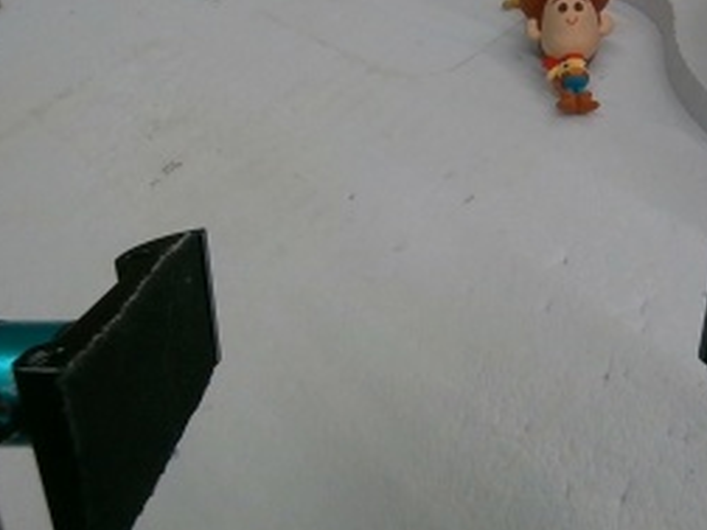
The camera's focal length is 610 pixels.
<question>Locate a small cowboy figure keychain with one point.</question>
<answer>x=568, y=26</answer>
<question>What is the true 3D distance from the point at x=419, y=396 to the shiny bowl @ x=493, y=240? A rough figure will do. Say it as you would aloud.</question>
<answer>No shiny bowl visible.</answer>
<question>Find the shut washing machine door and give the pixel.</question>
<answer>Not found.</answer>
